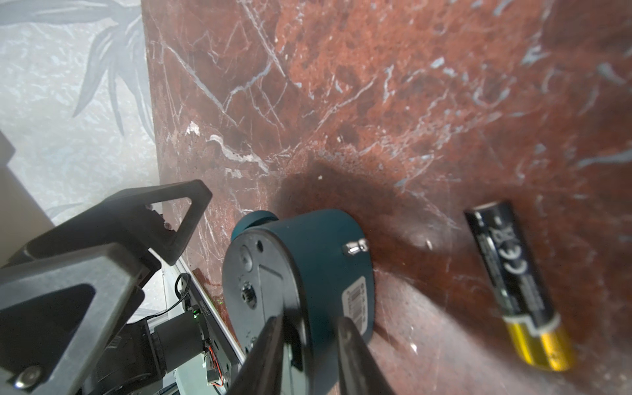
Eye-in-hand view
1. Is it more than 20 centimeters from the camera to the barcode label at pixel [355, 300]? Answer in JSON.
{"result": false}
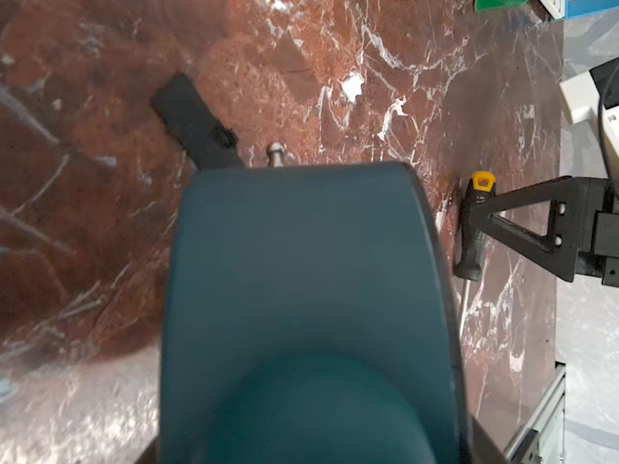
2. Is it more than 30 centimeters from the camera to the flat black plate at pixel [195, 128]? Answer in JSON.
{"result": false}
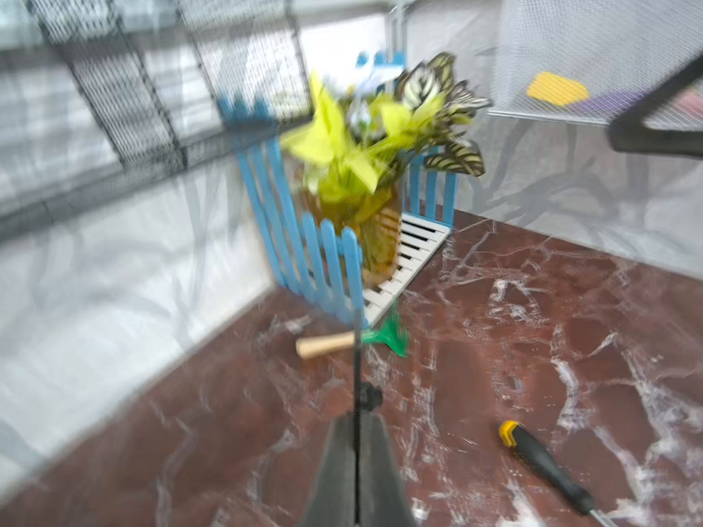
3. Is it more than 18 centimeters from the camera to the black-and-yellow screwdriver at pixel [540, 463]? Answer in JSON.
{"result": true}
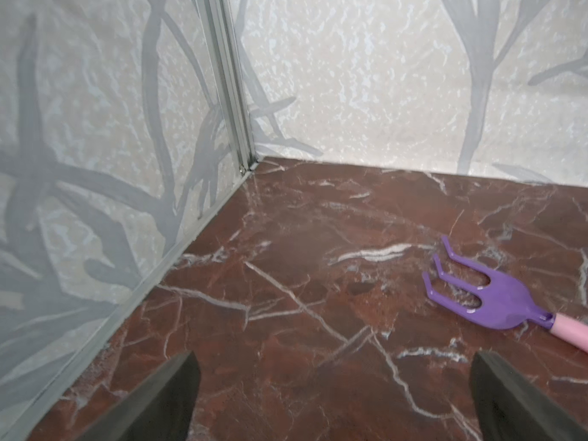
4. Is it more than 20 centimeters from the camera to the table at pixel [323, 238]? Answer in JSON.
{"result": true}
